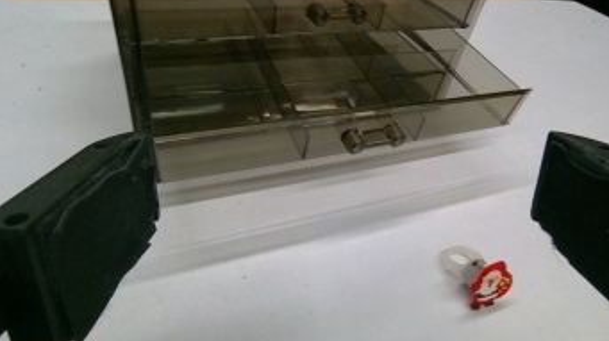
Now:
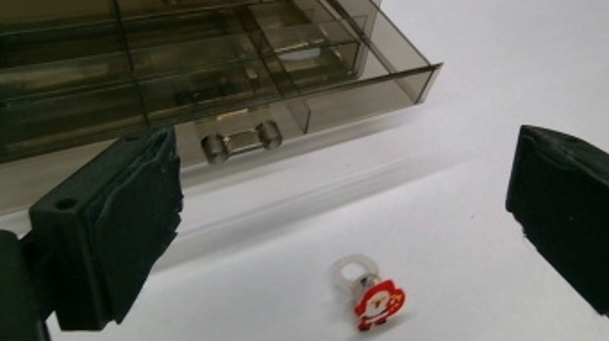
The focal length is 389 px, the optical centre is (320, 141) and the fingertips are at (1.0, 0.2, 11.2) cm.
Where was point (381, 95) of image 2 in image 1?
[478, 112]
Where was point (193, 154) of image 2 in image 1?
[330, 145]
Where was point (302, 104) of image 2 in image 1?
[417, 111]
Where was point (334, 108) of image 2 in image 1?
[436, 120]
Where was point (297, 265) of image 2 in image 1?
[409, 251]
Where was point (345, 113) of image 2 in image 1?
[443, 127]
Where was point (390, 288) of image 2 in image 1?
[502, 269]
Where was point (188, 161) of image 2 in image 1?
[324, 152]
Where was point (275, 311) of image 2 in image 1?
[396, 286]
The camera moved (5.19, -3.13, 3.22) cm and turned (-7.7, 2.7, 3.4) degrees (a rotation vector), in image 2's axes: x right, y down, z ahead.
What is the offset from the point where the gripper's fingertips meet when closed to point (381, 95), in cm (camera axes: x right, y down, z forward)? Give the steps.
Match in image 1: (478, 112)
Lens distortion: small
With the camera's turn undone = (478, 112) rotated by (7.7, -2.7, -3.4) degrees = (456, 51)
Parallax in x = 456 - 381 = 75 px
Pixels from centre = 456 - 320 = 136 px
Depth = (focal length * move right - pixels from centre * move ahead) / parallax = (389 * 5.19 - 136 * 3.22) / 75 = (2018.91 - 437.92) / 75 = 1580.99 / 75 = 21.1 cm
Right of the camera = (x - centre x) * depth / focal length = (381 - 320) * 21.1 / 389 = 3.3 cm
Down from the camera = (y - centre y) * depth / focal length = (95 - 141) * 21.1 / 389 = -2.5 cm
Offset = (right, down, depth) - fingertips = (3.3, -2.5, 21.1) - (1.0, 0.2, 11.2) = (2.3, -2.7, 9.9) cm
If I closed now, would that point be between the fingertips? no
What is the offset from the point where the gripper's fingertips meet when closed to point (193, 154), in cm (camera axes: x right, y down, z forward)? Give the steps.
Match in image 1: (330, 145)
Lens distortion: small
With the camera's turn undone = (330, 145) rotated by (7.7, -2.7, -3.4) degrees = (310, 92)
Parallax in x = 310 - 193 = 117 px
Pixels from centre = 310 - 320 = -10 px
Depth = (focal length * move right - pixels from centre * move ahead) / parallax = (389 * 5.19 - (-10) * 3.22) / 117 = (2018.91 - (-32.2)) / 117 = 2051.11 / 117 = 17.5 cm
Right of the camera = (x - centre x) * depth / focal length = (193 - 320) * 17.5 / 389 = -5.7 cm
Down from the camera = (y - centre y) * depth / focal length = (154 - 141) * 17.5 / 389 = 0.6 cm
Offset = (right, down, depth) - fingertips = (-5.7, 0.6, 17.5) - (1.0, 0.2, 11.2) = (-6.7, 0.4, 6.3) cm
If I closed now, would that point be between the fingertips? no
